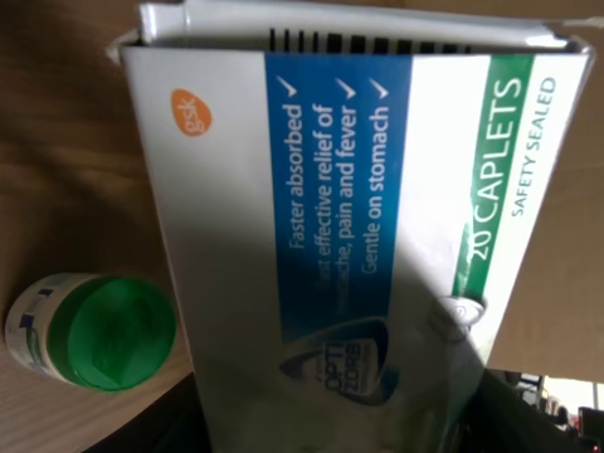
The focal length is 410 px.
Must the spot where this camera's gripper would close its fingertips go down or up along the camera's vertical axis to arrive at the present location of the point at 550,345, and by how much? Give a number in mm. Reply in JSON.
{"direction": "down", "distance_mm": 197}

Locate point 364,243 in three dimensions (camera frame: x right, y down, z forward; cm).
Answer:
(1.0, 0.3, 6.2)

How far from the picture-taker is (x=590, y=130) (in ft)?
2.170

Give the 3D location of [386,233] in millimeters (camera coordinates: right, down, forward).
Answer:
(13, 1, 61)

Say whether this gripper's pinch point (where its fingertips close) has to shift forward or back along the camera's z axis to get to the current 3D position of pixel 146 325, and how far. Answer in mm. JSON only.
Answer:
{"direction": "forward", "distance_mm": 161}

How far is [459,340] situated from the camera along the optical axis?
6.8 cm

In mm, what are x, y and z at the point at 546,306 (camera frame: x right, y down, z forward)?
(470, 154, 744)

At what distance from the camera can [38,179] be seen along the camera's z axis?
0.945ft

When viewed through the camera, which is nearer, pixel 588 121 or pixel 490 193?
pixel 490 193

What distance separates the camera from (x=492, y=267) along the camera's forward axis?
6.4 centimetres

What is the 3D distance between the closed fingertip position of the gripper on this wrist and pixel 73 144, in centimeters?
28.7

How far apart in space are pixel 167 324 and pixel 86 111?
171mm

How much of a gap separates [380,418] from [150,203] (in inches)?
12.51

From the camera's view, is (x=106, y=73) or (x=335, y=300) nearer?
(x=335, y=300)

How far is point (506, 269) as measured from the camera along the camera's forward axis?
0.213 ft

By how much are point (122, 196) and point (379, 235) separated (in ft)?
1.030

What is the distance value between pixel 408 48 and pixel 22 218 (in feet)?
0.982

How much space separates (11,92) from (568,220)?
0.797m

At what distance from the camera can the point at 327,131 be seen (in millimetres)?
53

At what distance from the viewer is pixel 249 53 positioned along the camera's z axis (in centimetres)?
4.9

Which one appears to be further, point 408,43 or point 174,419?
point 174,419

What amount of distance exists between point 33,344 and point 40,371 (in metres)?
0.022

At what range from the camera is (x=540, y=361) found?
76.7 centimetres

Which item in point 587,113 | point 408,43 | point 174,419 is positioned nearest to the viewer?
point 408,43

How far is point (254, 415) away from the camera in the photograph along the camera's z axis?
77mm

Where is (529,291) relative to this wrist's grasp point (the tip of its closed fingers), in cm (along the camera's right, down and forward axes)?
(43.6, 9.3, 66.5)

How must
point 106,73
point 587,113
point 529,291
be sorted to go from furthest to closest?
1. point 529,291
2. point 587,113
3. point 106,73
